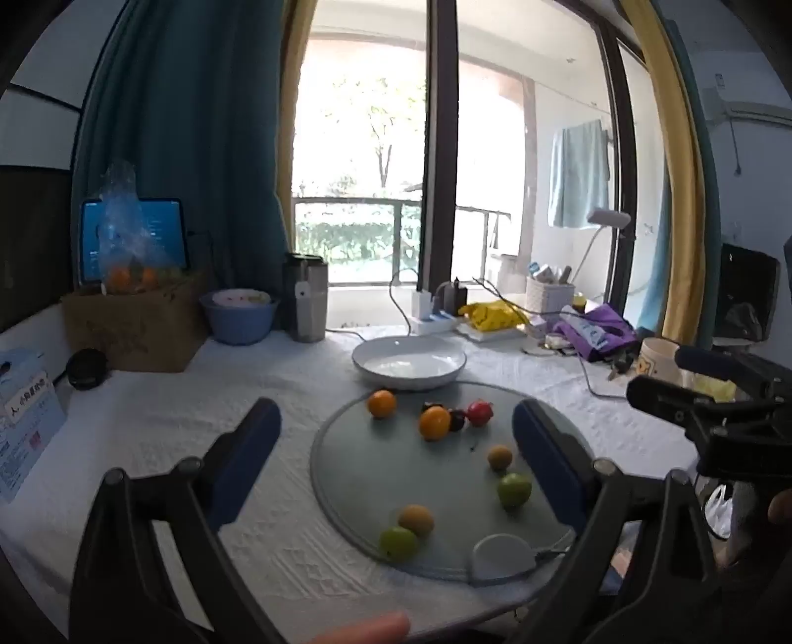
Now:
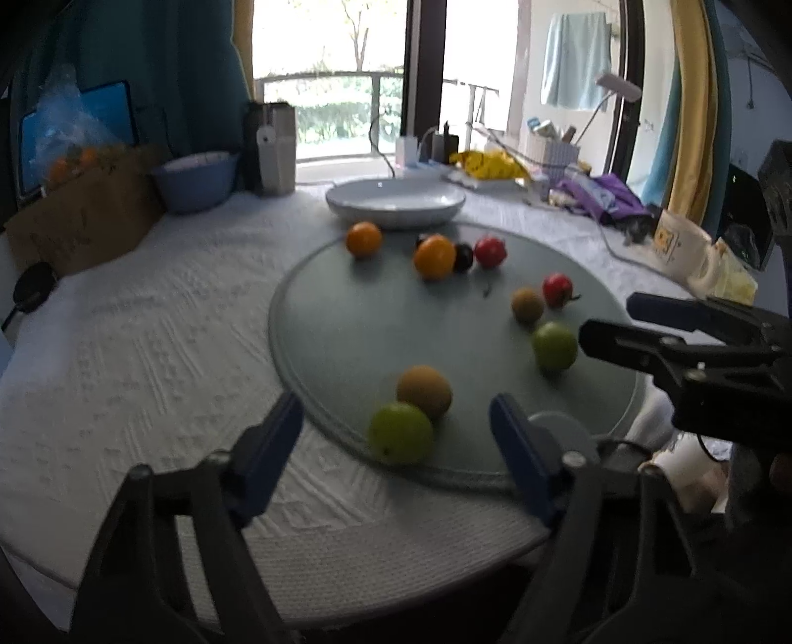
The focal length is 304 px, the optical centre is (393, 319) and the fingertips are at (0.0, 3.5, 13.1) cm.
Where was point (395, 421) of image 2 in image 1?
[395, 536]
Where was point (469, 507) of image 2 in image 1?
[441, 589]
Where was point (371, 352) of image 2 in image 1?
[383, 493]
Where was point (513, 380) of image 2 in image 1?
[482, 512]
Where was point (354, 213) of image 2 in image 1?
[375, 376]
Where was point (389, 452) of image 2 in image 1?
[391, 554]
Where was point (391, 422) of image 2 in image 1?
[392, 537]
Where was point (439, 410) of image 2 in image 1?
[425, 532]
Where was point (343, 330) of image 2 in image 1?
[365, 474]
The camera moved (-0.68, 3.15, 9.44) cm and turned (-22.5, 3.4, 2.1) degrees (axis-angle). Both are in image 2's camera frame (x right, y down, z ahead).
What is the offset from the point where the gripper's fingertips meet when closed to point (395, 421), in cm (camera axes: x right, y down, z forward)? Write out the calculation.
Same point in image 1: (395, 536)
Lens distortion: too large to triangulate
Depth ≈ 12.4 cm
Right of the camera = (x − centre x) × depth / focal length = (395 − 393) × 12.4 / 304 = 0.1 cm
Down from the camera = (y − centre y) × depth / focal length = (421 − 319) × 12.4 / 304 = 4.2 cm
From the fingertips = (right, down, depth) − fingertips = (0.1, 4.2, 12.4) − (0.0, 3.5, 13.1) = (0.1, 0.7, -0.7) cm
Is that point where the fingertips would close? yes
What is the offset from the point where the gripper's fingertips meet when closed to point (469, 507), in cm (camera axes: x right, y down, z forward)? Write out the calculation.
Same point in image 1: (441, 589)
Lens distortion: too large to triangulate
Depth ≈ 11.6 cm
Right of the camera ≈ 3.5 cm
Down from the camera ≈ 8.6 cm
From the fingertips = (right, down, depth) − fingertips = (3.5, 8.6, 11.6) − (0.0, 3.5, 13.1) = (3.5, 5.1, -1.5) cm
Is that point where the fingertips would close? no
